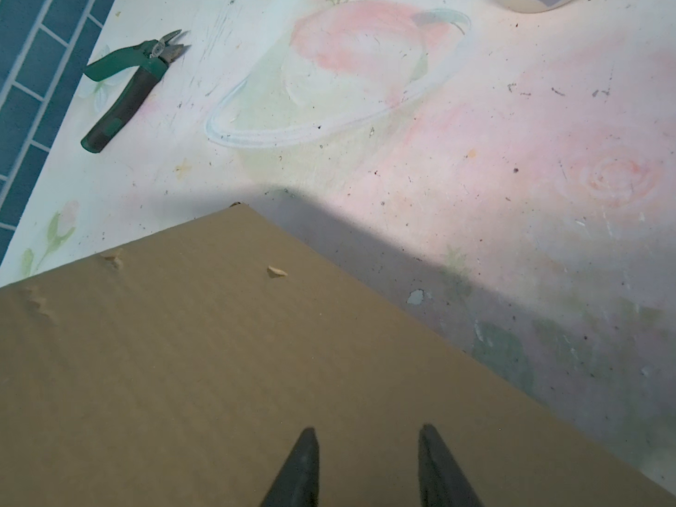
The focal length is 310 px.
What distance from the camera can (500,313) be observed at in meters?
0.193

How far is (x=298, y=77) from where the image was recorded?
0.323 m

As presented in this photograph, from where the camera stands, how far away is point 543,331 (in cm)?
18.1

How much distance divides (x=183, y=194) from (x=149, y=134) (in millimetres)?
115

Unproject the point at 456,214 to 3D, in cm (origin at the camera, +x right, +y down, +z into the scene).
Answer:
(8.6, -2.6, 22.1)

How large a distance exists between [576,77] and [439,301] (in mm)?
175

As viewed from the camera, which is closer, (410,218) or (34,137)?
(410,218)

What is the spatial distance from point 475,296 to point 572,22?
0.203m

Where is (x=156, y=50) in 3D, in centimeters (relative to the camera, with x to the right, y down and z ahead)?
(-23.0, -24.2, 42.4)

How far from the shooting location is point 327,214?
26.7 cm

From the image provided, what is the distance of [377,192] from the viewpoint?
252 mm

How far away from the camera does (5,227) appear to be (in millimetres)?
519

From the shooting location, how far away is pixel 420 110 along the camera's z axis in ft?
0.836

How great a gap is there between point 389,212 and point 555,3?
180mm

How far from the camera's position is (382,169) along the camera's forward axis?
0.256m

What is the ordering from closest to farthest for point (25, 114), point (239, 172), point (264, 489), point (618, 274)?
point (264, 489), point (618, 274), point (239, 172), point (25, 114)

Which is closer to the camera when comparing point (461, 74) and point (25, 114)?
point (461, 74)
